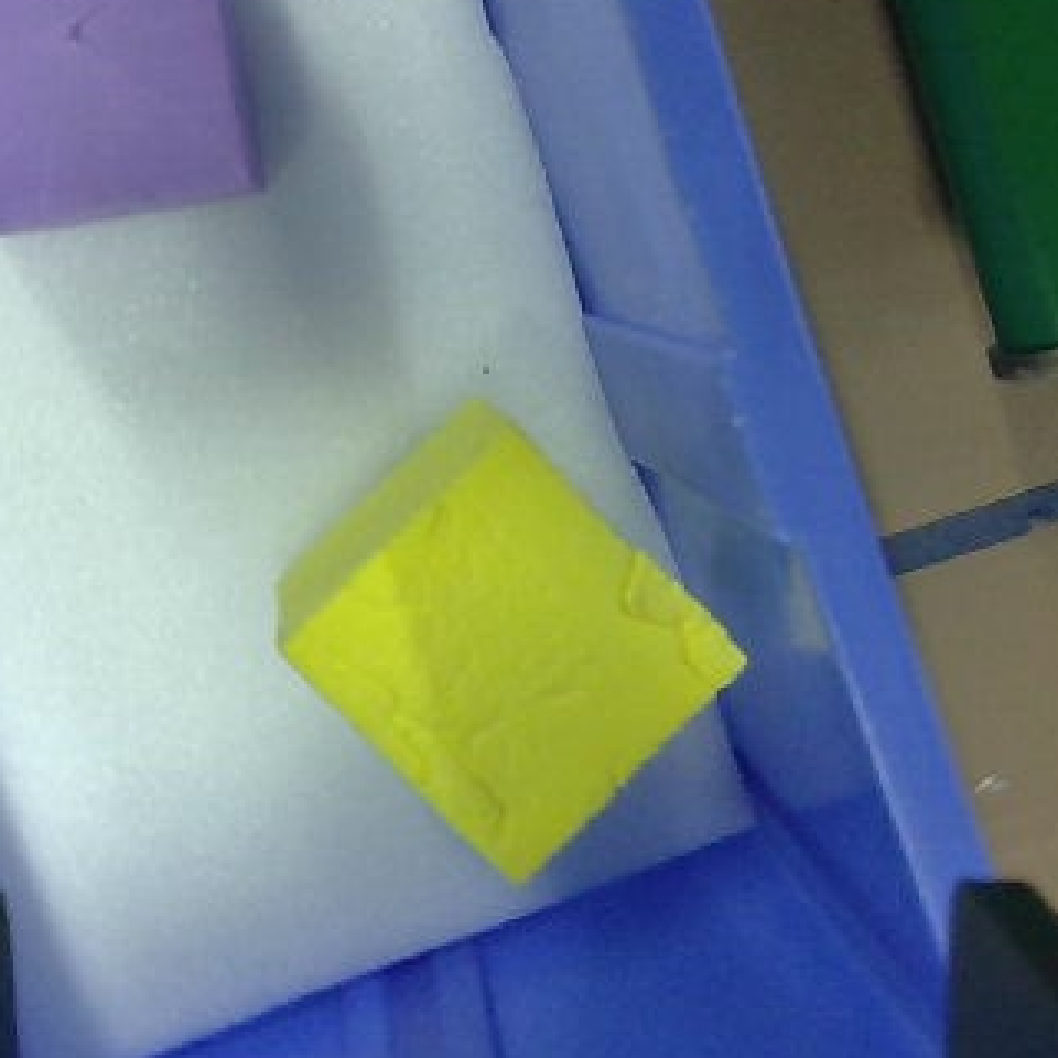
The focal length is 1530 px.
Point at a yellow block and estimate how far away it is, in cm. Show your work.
Position in the image: (507, 633)
Edge pixels: (381, 753), (608, 527)
Size in pixels = √((608 − 381)² + (753 − 527)²) = 320 px
Physical size ≈ 5.7 cm
Distance from the camera = focal length × physical size / size in pixels = 1530 × 5.7 / 320 = 27.3 cm
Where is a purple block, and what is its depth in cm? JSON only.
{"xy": [67, 38], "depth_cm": 26.3}
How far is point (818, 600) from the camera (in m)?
0.225
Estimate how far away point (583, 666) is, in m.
0.272
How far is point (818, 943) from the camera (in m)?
0.294
